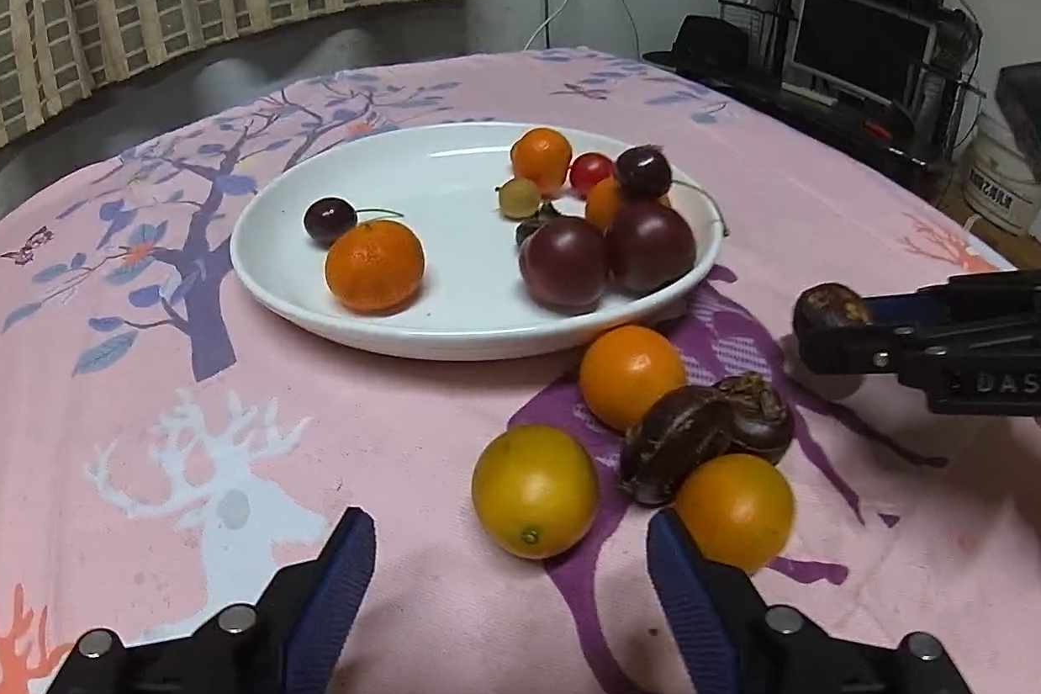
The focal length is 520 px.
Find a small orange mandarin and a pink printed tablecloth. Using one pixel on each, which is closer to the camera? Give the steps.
Small orange mandarin: at (375, 265), depth ≈ 20.6 cm
Pink printed tablecloth: at (431, 677), depth ≈ 12.6 cm
Comparison: 12.6 < 20.6
Answer: pink printed tablecloth
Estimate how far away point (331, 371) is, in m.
0.206
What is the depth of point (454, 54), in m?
1.004
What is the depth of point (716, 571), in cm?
8.7
